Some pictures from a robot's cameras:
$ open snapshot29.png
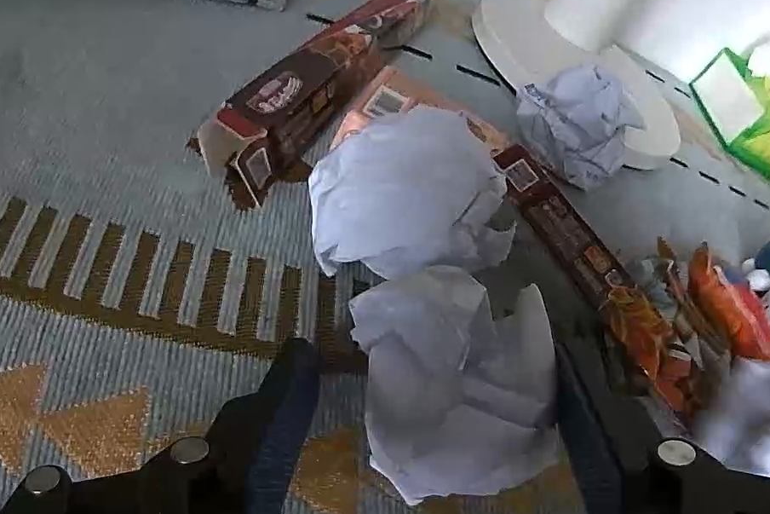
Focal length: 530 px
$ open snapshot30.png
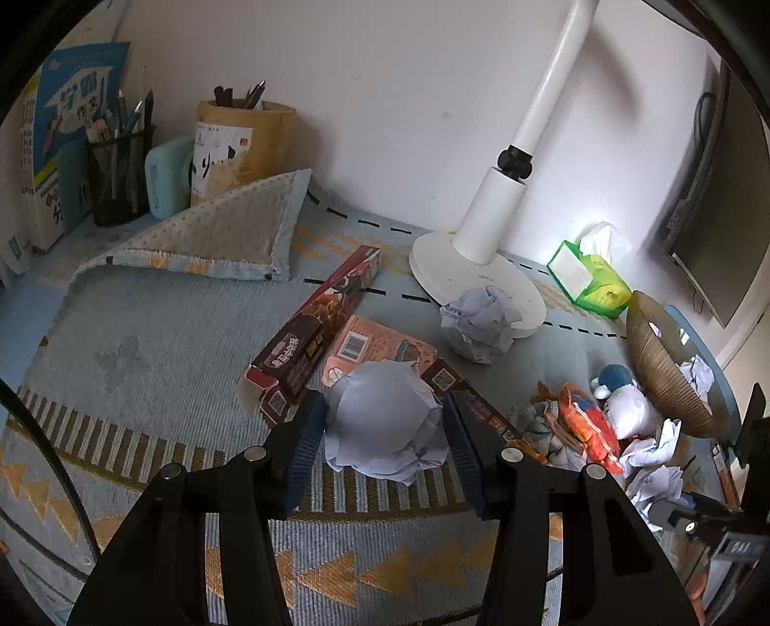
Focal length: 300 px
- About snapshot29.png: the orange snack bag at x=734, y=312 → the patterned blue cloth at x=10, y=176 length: 26.9 cm
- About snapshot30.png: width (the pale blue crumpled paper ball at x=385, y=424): 4.5 cm
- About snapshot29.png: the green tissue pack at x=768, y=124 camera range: 36.9 cm
